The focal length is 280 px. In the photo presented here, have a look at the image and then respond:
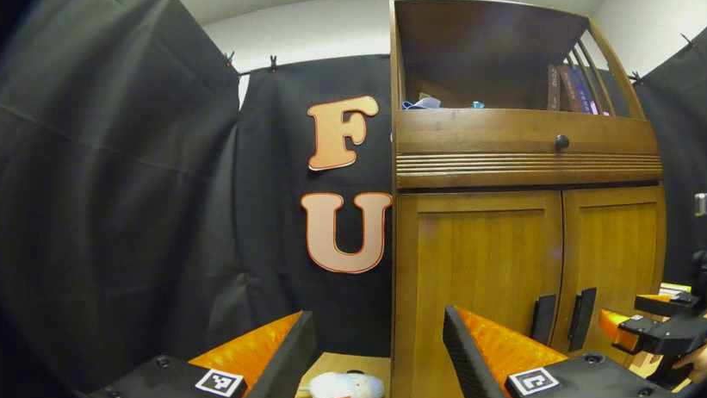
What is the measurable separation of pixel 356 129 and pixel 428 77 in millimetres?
347

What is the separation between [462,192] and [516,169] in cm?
10.0

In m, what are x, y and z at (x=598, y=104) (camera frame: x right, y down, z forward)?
(0.656, -0.283, 0.475)

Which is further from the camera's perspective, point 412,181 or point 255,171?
point 255,171

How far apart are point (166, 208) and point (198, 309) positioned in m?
0.388

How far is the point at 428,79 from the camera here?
839mm

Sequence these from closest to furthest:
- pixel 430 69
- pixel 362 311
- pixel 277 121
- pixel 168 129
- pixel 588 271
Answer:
1. pixel 588 271
2. pixel 168 129
3. pixel 430 69
4. pixel 362 311
5. pixel 277 121

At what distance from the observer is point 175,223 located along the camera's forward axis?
71.9 cm

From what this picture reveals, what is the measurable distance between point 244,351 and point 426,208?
0.365 metres

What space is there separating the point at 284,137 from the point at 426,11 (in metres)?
0.757

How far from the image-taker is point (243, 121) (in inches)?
42.98

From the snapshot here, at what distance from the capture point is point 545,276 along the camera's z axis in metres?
0.359

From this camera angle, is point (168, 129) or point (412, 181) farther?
point (168, 129)

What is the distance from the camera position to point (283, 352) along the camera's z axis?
10.1cm

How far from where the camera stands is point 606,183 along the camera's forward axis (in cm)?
33.2

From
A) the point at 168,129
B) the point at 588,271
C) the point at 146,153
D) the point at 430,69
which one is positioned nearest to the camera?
the point at 588,271

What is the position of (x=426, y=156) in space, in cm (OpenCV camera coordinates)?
(11.7, -7.7, 42.4)

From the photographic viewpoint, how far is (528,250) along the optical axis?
37.3cm

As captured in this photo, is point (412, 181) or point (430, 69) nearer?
point (412, 181)

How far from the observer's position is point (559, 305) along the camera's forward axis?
341 mm

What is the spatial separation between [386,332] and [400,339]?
0.607m

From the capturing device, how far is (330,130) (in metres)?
1.034

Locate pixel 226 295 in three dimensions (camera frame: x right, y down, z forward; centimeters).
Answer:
(-46.0, 39.4, 86.6)
